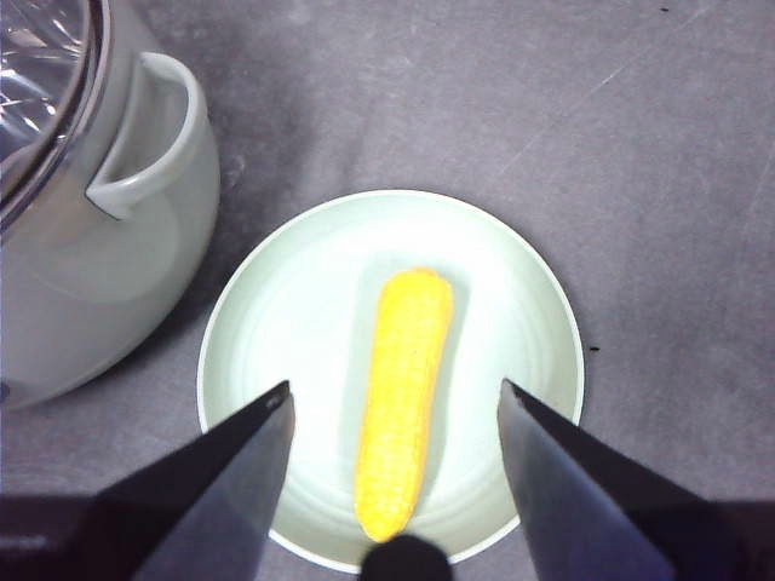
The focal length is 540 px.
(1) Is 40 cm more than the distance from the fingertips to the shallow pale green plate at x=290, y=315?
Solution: Yes.
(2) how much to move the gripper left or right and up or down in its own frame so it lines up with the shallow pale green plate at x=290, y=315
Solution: 6.2 cm to the left and 5.7 cm down.
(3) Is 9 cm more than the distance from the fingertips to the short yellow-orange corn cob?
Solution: No.
